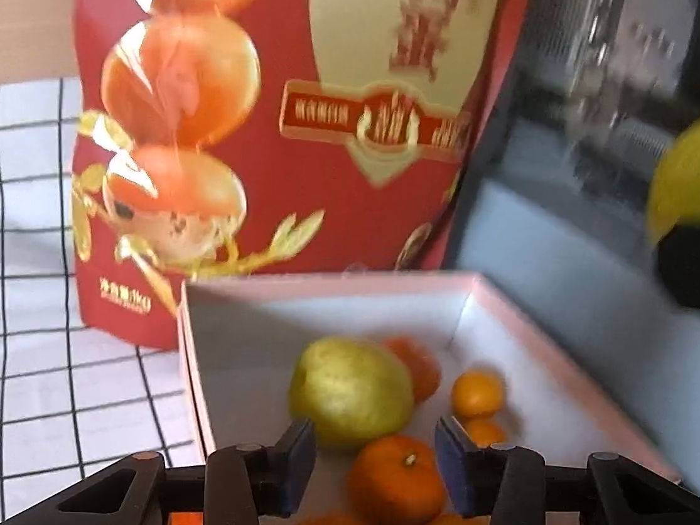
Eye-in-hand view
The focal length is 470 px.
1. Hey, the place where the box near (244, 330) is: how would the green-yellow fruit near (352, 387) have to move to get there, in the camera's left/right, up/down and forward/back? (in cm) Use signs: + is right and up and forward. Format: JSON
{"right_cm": -6.3, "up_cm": 2.5, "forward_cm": 4.0}
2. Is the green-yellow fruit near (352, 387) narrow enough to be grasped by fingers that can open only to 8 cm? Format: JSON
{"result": true}
